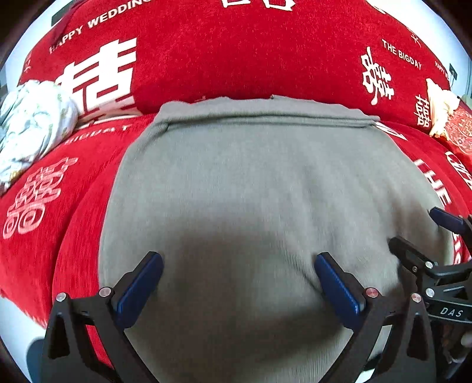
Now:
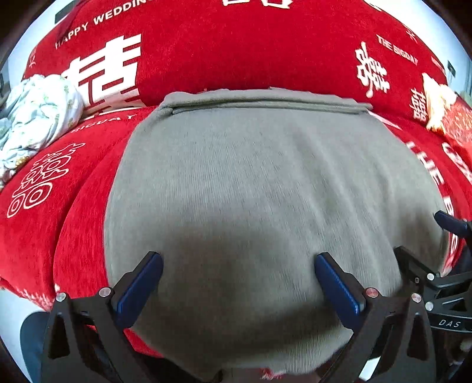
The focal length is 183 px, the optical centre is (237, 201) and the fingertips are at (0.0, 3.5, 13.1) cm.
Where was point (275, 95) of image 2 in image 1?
[278, 110]
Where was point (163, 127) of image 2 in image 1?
[158, 144]
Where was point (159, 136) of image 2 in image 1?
[154, 153]
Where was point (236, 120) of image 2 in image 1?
[236, 136]
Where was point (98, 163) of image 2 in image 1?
[92, 183]
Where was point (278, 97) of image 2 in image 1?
[281, 112]
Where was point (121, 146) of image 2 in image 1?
[116, 164]
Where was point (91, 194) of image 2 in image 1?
[86, 215]
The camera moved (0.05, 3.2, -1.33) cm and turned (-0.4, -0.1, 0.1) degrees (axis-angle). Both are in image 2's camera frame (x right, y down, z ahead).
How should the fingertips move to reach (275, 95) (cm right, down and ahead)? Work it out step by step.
Match in image 1: (278, 110)
Lens distortion: too large to triangulate
Estimated depth ≈ 24.5 cm
Right of the camera ≈ 5.9 cm
Down from the camera ≈ -16.4 cm
From the fingertips = (right, down, depth) - fingertips = (5.9, -16.4, 24.5) - (0.0, 3.5, 13.1) = (5.9, -19.9, 11.4) cm
Between the fingers? no
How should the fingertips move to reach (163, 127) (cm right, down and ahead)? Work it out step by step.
Match in image 1: (158, 144)
Lens distortion: too large to triangulate
Estimated depth ≈ 20.2 cm
Right of the camera ≈ -9.2 cm
Down from the camera ≈ -9.2 cm
From the fingertips = (right, down, depth) - fingertips = (-9.2, -9.2, 20.2) - (0.0, 3.5, 13.1) = (-9.2, -12.7, 7.1) cm
Between the fingers? no
